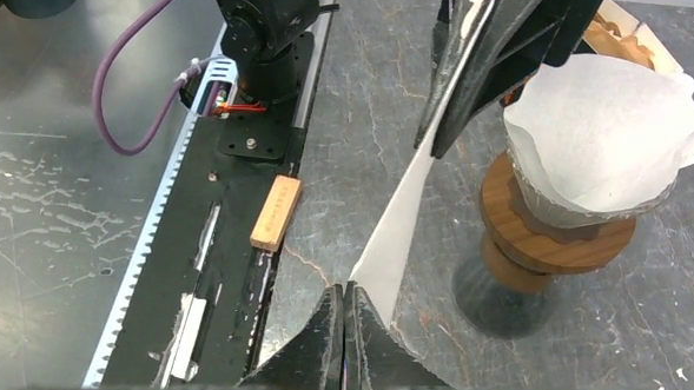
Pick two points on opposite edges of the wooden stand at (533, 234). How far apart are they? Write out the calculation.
Actual size ≈ 8.1 cm
Opposite edges: (481, 207), (599, 268)
Apparent size = √((599 − 481)² + (268 − 207)²) = 133 px
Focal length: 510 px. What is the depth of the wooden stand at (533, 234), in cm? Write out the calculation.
Depth = focal length × actual size / apparent size = 510 × 8.1 / 133 = 31.1 cm
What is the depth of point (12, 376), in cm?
40.9
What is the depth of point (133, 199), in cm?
49.6
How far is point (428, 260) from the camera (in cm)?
46.9
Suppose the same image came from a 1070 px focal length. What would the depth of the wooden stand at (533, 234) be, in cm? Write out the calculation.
Depth = focal length × actual size / apparent size = 1070 × 8.1 / 133 = 65.2 cm
